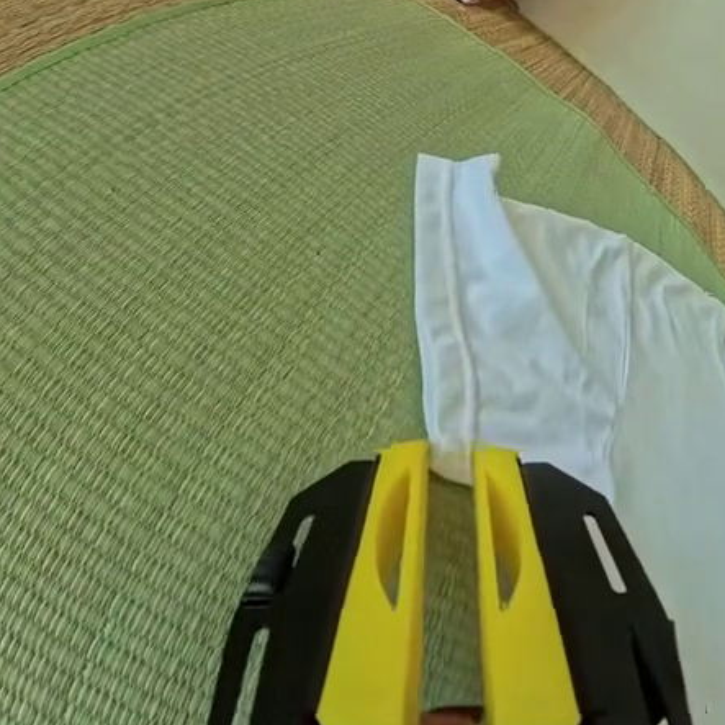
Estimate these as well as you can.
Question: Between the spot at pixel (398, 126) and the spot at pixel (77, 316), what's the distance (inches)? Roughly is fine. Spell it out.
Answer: Twelve inches

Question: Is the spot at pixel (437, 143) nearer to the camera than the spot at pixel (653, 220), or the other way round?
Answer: The spot at pixel (437, 143)

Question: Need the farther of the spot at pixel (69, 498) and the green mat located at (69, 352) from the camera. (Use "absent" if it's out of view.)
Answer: The green mat located at (69, 352)

